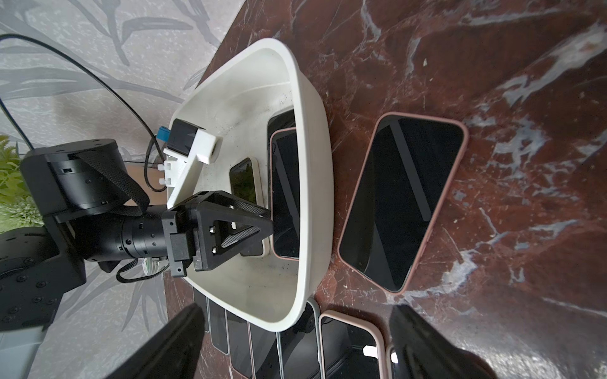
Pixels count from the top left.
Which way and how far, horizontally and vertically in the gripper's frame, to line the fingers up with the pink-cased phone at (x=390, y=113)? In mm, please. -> 89 mm to the right, then 58 mm up.
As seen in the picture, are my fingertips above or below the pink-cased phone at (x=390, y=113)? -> Below.
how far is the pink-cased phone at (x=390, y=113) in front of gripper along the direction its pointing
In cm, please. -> Approximately 15.3 cm.
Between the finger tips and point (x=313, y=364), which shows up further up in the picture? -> The finger tips.
